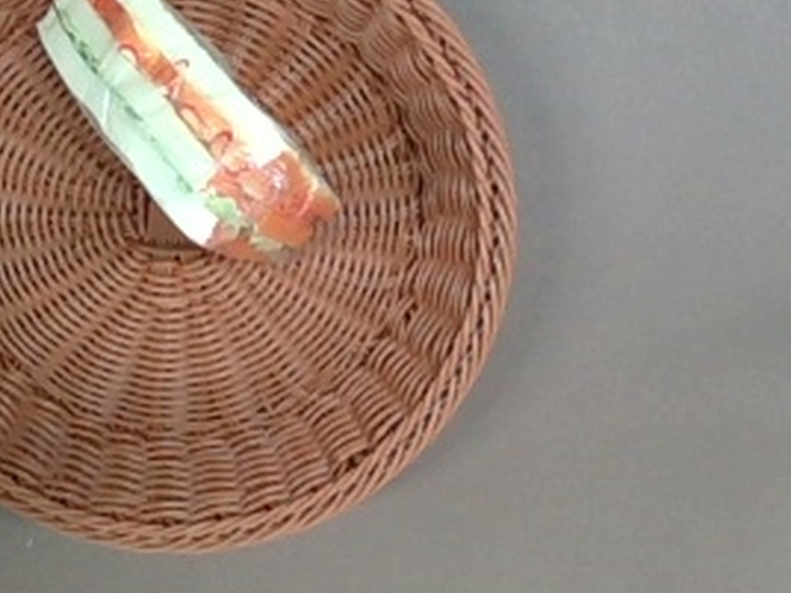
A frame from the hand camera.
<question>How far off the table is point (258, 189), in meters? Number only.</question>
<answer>0.125</answer>
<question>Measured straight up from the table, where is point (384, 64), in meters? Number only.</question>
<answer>0.022</answer>
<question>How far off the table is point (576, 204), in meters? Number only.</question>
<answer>0.000</answer>
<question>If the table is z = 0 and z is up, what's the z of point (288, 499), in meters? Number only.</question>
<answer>0.048</answer>
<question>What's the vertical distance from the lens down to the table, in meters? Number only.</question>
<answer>0.533</answer>
